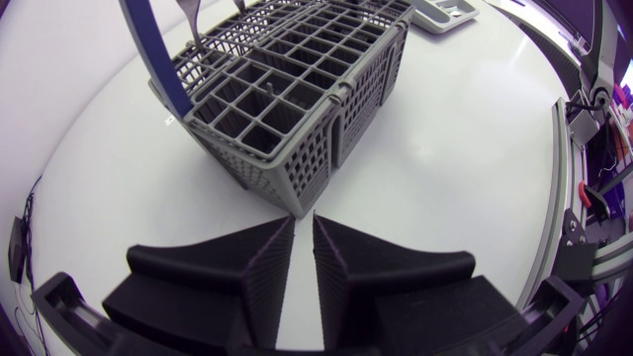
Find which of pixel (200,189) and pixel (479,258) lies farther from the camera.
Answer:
Pixel (200,189).
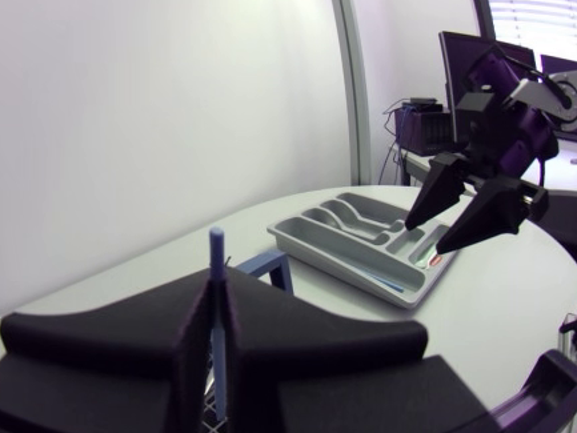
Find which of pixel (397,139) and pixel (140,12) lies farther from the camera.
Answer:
Pixel (397,139).
